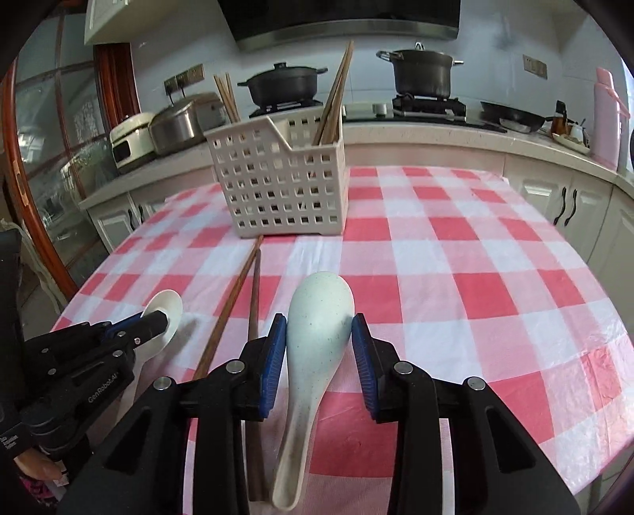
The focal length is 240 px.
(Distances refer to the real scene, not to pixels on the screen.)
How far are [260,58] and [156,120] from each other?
0.525 meters

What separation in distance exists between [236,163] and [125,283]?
0.238 meters

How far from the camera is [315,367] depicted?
0.115 metres

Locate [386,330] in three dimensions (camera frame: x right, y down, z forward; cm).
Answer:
(5.2, 5.2, 17.7)

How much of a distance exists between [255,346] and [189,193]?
0.604 meters

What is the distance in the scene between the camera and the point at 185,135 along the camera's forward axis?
2.297ft

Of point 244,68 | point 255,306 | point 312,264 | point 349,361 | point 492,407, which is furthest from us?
point 244,68

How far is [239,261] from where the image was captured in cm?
27.4

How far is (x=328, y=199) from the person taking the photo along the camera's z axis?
0.259 metres

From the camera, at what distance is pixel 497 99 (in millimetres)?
709

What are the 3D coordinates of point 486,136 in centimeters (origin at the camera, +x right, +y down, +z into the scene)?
(37.0, -27.7, 39.1)

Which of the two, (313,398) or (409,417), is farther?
(313,398)

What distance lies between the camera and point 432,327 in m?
0.170

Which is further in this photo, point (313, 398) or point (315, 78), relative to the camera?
point (315, 78)

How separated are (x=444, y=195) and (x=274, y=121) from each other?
0.281m

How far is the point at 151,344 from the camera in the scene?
6.05 inches

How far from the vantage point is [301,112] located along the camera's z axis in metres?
0.268

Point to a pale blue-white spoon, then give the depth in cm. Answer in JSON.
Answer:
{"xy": [317, 329], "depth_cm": 12.3}
